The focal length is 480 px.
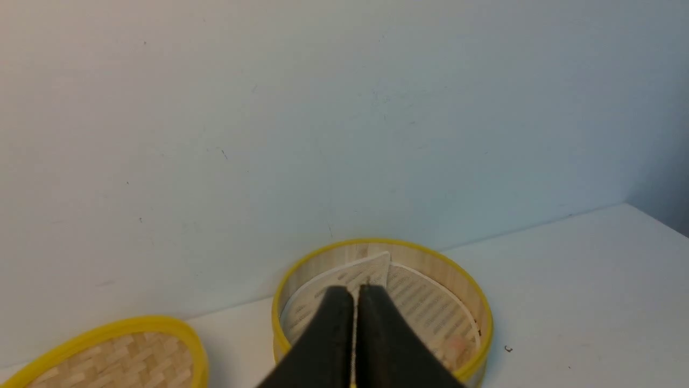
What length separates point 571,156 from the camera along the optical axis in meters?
0.790

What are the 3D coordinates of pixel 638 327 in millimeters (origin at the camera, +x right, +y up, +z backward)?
(389, -170, -651)

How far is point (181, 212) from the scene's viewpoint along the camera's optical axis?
1.818 feet

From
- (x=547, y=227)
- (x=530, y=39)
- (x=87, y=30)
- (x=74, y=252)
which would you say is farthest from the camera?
(x=547, y=227)

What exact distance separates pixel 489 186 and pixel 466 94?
6.88 inches

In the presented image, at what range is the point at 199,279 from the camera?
616mm

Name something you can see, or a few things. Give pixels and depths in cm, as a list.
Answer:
- basket [473,301]: 61.2 cm

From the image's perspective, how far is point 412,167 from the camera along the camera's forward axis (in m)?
0.663

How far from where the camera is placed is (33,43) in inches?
15.89

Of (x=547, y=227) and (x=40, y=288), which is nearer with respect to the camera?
(x=40, y=288)

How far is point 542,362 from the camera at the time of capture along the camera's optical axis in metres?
0.595

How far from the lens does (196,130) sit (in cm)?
50.7

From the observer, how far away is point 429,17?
0.549m

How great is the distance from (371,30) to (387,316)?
0.478 meters

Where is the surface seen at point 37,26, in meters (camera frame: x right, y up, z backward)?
(-0.252, 0.142, -0.398)

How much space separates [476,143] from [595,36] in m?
0.216

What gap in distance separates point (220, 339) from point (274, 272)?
0.109m

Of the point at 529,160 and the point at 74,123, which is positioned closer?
the point at 74,123
